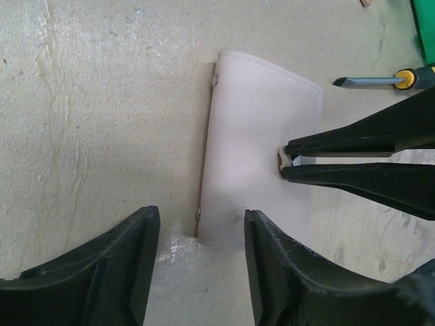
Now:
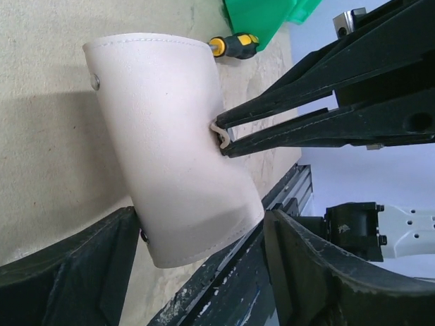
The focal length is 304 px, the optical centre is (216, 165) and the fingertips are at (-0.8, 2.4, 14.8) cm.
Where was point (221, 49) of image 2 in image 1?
[410, 82]
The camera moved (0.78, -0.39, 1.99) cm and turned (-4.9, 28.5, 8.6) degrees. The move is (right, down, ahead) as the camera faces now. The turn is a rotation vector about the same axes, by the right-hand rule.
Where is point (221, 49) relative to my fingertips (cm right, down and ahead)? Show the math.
In image 1: (410, 82)
Lens distortion: small
Corrected for the turn = (410, 82) rotated by (4.9, -28.5, -8.6) degrees = (227, 54)
Parallax in x = 227 - 221 = 6 px, too small to triangulate
Estimated depth ~ 30.6 cm
Right of the camera = (x - centre x) * depth / focal length = (221 - 216) * 30.6 / 304 = 0.5 cm
Down from the camera = (y - centre y) * depth / focal length = (49 - 165) * 30.6 / 304 = -11.7 cm
Offset = (right, down, depth) - fingertips = (0.5, -11.7, 30.6) - (-0.8, 2.4, 14.8) = (1.3, -14.1, 15.8) cm
Between the fingers? no
